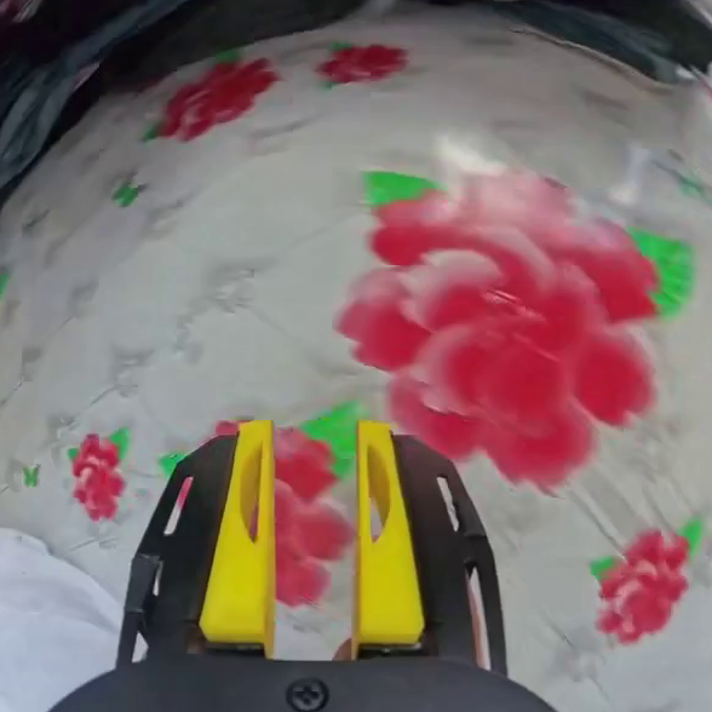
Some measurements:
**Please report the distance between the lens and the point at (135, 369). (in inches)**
10.9 in

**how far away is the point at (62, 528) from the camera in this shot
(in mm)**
258 mm

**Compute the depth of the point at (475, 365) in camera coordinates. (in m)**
0.226 m

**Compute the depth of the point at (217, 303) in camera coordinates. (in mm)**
273 mm

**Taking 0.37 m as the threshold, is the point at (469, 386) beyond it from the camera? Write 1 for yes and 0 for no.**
0

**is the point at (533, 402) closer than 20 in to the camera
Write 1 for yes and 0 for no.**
1

